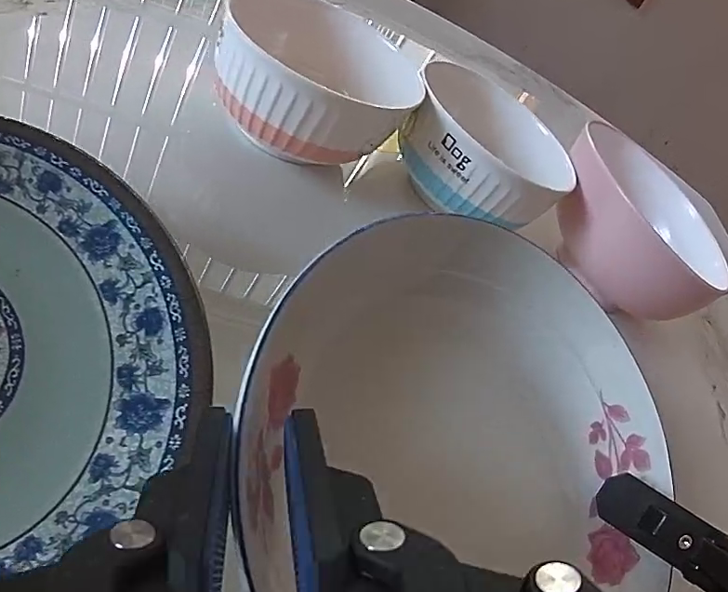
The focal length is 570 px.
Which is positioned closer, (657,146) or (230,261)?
(230,261)

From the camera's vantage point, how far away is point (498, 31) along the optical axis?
3.936 feet

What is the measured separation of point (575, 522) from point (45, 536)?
0.170 m

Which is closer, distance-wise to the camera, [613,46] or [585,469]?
[585,469]

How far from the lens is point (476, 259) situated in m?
0.193

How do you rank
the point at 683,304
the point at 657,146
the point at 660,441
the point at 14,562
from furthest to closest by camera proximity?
the point at 657,146 → the point at 683,304 → the point at 660,441 → the point at 14,562

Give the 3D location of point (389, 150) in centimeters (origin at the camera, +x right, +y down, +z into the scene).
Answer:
(1.8, -9.3, 36.1)

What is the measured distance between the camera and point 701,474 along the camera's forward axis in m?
0.339

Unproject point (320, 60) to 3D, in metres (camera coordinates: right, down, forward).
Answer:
(-0.023, -0.141, 0.324)

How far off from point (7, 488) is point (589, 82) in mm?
1486

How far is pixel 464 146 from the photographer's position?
28.5 cm

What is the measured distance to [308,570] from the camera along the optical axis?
0.077 metres

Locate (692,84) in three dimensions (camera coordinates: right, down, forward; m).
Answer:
(0.935, -0.554, 1.315)

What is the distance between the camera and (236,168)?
0.902ft

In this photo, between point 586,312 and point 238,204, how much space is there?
6.34 inches

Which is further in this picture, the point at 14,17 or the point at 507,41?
the point at 507,41

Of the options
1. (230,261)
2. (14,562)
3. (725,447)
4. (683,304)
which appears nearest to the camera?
(14,562)

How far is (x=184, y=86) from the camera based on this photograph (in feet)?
0.976

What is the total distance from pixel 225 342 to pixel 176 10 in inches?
10.57

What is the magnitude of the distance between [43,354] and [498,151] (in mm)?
315

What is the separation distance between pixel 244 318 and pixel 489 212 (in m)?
0.154

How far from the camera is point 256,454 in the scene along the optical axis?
118 millimetres

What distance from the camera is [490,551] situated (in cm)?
16.7
